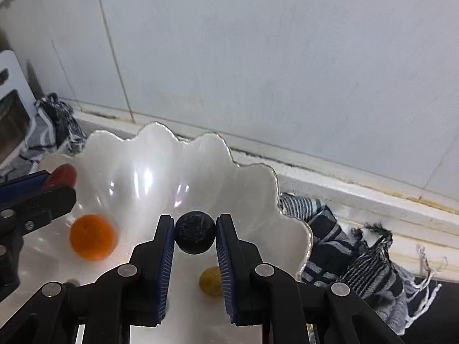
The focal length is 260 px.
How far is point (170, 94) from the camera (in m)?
0.249
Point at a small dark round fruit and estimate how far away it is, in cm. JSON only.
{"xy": [194, 228], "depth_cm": 11.7}
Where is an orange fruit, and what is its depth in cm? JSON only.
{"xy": [93, 237], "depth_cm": 20.6}
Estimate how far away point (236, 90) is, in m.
0.211
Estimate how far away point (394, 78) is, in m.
0.133
